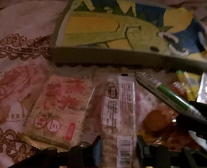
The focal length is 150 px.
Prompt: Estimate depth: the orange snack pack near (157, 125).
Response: ~6.8 inches

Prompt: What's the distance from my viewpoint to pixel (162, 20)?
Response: ~14.7 inches

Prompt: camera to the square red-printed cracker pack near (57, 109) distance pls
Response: ~6.8 inches

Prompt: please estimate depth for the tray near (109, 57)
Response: ~9.0 inches

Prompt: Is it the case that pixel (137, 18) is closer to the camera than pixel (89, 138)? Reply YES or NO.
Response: NO

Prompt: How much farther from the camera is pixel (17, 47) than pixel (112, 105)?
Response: ~2.4 inches

